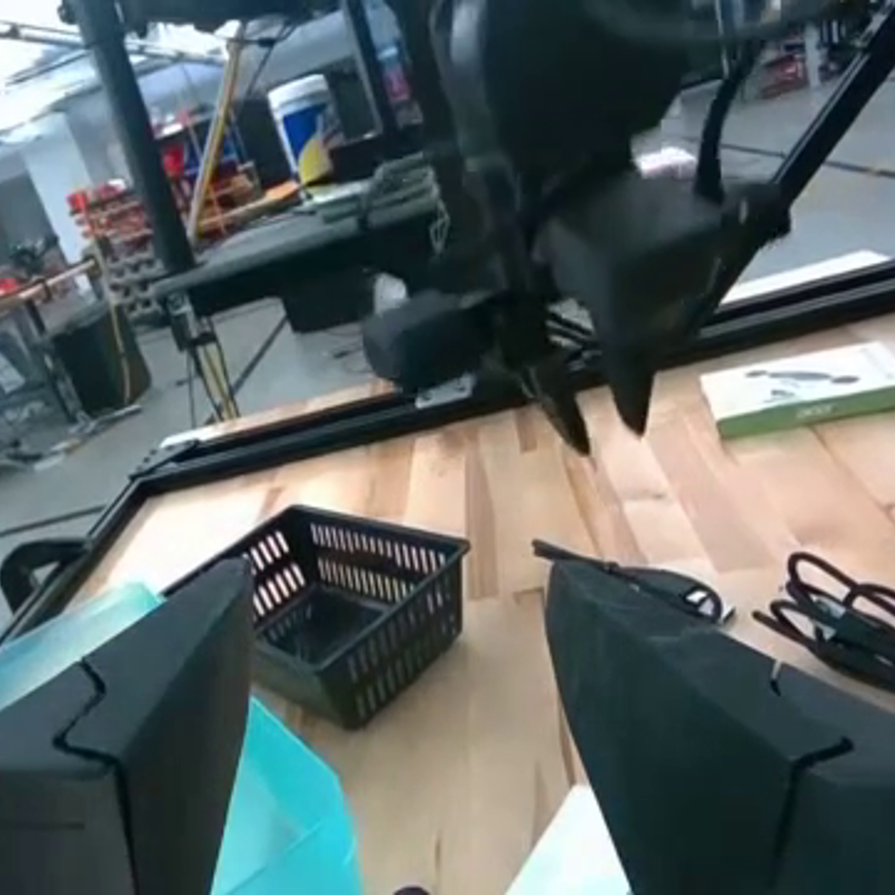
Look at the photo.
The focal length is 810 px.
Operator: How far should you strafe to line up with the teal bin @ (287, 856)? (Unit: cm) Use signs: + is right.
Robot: -2.6
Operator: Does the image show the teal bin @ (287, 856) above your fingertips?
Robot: no
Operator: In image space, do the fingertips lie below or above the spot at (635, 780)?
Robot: above
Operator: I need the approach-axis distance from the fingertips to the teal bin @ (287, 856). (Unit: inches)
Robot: 5.0
